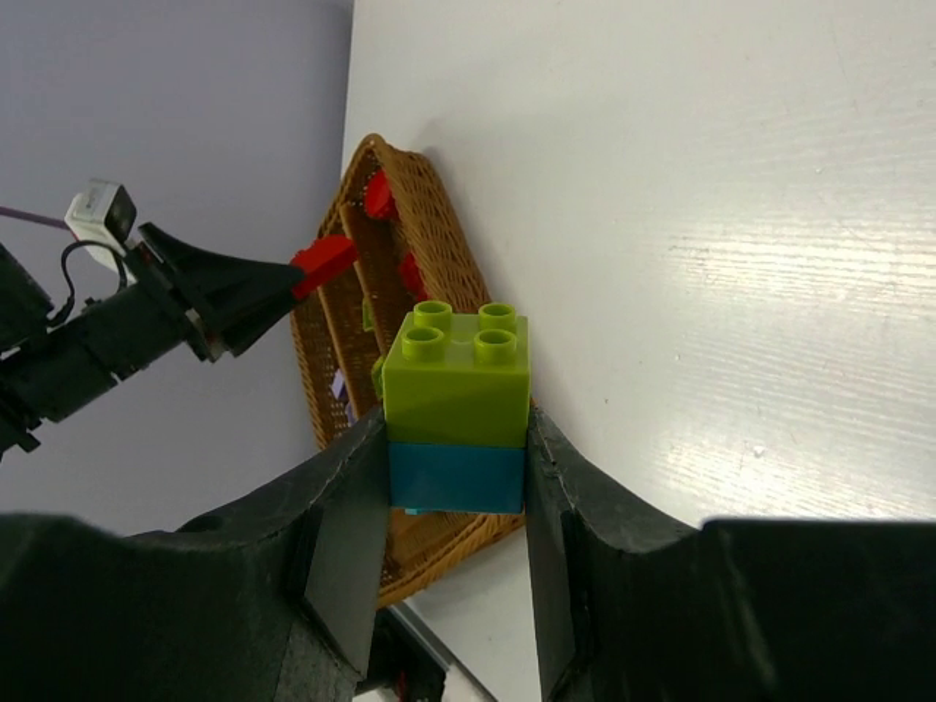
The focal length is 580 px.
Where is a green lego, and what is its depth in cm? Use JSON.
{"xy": [457, 369], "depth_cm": 12.1}
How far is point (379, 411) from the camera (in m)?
0.139
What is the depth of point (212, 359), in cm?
44.9
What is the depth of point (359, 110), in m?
0.714
